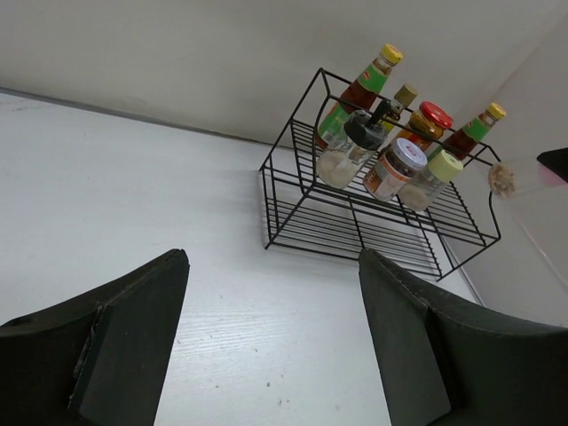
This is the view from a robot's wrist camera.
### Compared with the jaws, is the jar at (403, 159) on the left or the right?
right

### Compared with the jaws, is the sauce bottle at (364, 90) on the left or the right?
right

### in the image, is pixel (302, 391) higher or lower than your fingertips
lower

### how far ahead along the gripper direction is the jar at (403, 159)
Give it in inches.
12.7 inches

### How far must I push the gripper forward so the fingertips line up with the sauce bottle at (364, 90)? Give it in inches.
15.7 inches

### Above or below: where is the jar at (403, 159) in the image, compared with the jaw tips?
above

